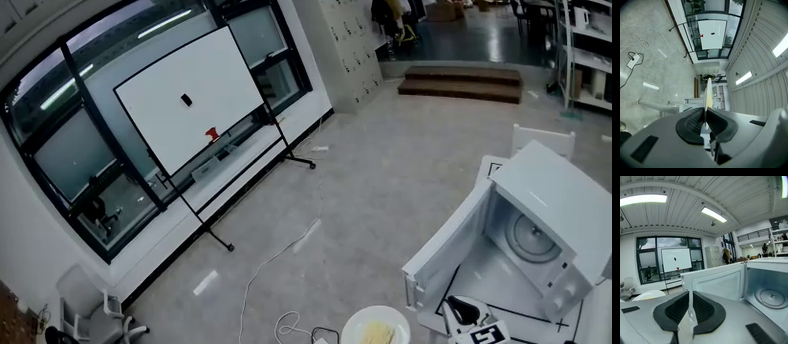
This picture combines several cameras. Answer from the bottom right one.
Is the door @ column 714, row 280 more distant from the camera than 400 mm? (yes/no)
no
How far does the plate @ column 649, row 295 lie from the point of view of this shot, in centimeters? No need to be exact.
approx. 12 cm
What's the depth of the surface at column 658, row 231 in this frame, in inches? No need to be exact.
approx. 72 in
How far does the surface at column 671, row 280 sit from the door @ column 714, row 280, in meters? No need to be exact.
approx. 2.58 m
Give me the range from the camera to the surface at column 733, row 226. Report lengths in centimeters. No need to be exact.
approx. 297 cm
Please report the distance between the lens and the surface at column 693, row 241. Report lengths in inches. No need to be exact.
approx. 131 in
